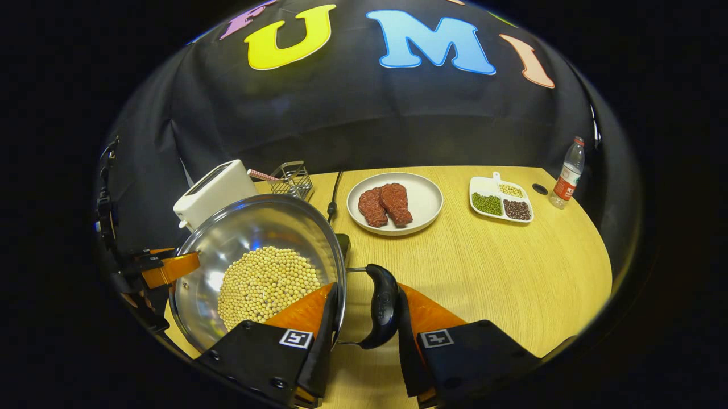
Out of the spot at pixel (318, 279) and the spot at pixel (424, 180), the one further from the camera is the spot at pixel (424, 180).
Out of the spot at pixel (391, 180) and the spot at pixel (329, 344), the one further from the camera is the spot at pixel (391, 180).
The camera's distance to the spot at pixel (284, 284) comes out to 190 mm.
